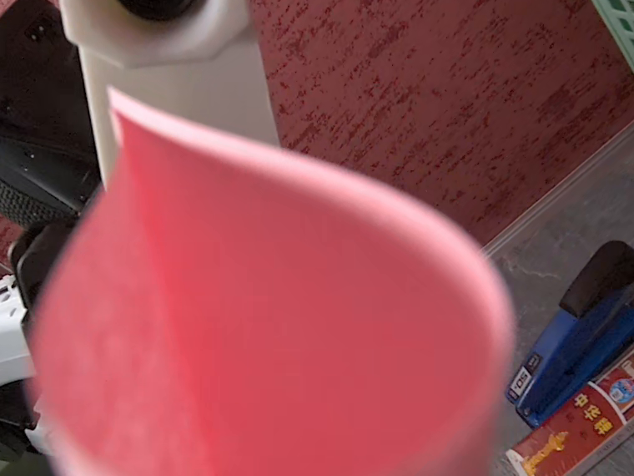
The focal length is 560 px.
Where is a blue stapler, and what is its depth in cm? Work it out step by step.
Pixel: (619, 296)
Endpoints: (558, 310), (611, 361)
Size in pixels = sqrt((611 - 558)^2 + (361 - 310)^2) = 74 px
True size: about 5.7 cm
Depth = focal length * true size / size in pixels = 560 * 5.7 / 74 = 43.1 cm
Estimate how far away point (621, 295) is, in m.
0.44
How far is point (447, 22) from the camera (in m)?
0.58
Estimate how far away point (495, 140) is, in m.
0.65
